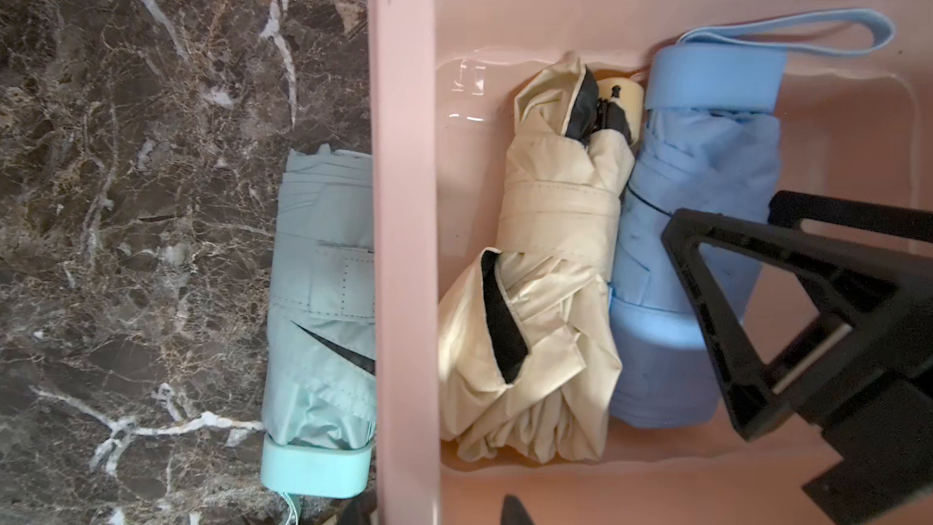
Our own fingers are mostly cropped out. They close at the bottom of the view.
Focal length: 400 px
Give the horizontal offset in the image from the fingertips to the cream umbrella at (551, 279). (Unit: inches) Number only. Use signs: + is left.
-1.9
how far in front of the tool tip is the cream umbrella at (551, 279), along the approach
(Unit: inches) Number only.
3.5
